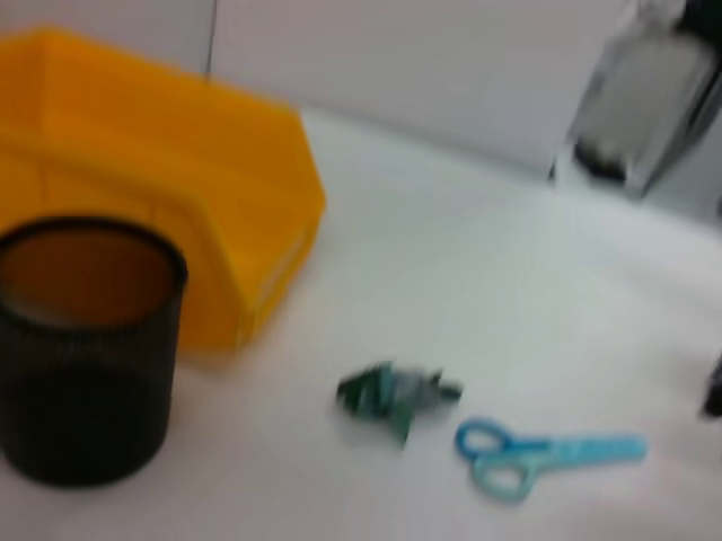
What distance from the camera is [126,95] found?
0.455 m

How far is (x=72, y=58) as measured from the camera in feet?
1.487

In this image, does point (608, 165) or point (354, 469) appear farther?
point (608, 165)

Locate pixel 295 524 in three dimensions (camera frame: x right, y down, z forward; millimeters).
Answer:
(-28, 119, 327)

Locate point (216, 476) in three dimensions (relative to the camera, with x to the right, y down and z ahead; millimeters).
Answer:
(-68, 100, 339)

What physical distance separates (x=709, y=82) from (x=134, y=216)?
1860mm

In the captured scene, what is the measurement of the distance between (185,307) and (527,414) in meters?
0.216

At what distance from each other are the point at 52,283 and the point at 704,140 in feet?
6.266

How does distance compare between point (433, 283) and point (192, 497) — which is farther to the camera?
point (433, 283)

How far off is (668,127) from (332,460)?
6.224 feet

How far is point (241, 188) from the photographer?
0.466 meters

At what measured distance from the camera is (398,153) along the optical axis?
2.325 feet

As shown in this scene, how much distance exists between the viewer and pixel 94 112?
467 millimetres

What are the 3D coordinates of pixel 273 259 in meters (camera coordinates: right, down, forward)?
(-0.046, -0.008, 0.396)

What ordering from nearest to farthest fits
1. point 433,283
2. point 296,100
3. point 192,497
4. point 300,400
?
point 192,497 < point 300,400 < point 433,283 < point 296,100

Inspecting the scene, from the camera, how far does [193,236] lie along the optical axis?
13.54 inches

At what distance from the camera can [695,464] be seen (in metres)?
0.422

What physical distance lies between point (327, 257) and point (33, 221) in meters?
0.247

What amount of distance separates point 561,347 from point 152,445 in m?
0.292

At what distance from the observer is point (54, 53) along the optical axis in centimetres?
45.5

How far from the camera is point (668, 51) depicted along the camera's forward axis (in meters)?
2.125

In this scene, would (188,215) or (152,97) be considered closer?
(188,215)

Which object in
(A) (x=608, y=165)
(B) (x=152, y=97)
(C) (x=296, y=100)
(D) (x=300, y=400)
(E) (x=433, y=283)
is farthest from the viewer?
(A) (x=608, y=165)
